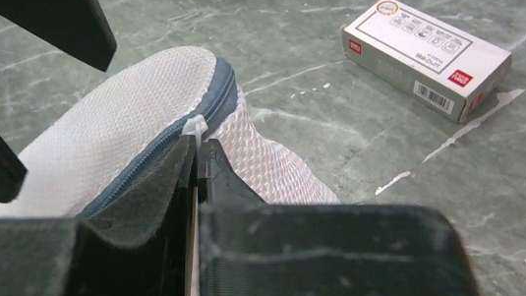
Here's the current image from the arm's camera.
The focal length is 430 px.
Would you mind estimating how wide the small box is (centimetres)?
6.2 centimeters
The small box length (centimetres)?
11.7 centimeters
